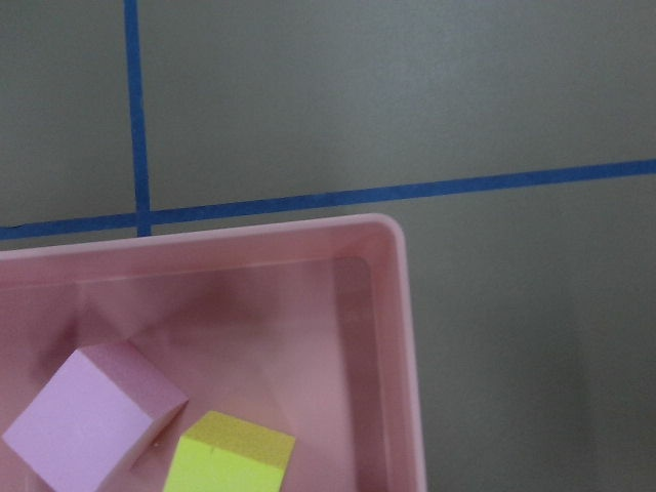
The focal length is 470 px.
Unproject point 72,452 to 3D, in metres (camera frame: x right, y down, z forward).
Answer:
(-0.142, 0.116, 0.262)

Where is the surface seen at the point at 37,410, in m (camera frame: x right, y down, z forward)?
(-0.164, 0.094, 0.265)

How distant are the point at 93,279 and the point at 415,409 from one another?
0.769 ft

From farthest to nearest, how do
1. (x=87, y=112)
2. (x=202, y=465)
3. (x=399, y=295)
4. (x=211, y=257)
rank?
(x=87, y=112)
(x=211, y=257)
(x=202, y=465)
(x=399, y=295)

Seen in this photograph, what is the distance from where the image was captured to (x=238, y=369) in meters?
0.322

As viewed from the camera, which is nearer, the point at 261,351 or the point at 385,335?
the point at 385,335

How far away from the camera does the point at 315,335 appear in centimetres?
32.3

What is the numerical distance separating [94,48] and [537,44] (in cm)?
32.4

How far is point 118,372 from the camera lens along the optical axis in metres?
0.280

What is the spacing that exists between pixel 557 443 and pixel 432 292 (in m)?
0.129

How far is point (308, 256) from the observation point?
1.038 feet

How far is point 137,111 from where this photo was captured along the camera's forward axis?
1.129ft

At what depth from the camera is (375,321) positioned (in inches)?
12.71

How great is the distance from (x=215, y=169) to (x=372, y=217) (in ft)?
0.507

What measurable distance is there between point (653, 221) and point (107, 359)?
369mm

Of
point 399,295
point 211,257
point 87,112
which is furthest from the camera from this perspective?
point 87,112

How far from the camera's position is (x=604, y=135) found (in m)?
0.332

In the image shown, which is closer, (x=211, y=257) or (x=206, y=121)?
(x=211, y=257)

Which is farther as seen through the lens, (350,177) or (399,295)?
(350,177)

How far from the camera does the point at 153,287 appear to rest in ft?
1.077

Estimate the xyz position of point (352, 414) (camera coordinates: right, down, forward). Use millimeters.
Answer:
(16, 114, 317)

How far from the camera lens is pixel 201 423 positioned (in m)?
0.288

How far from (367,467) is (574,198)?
0.232 metres
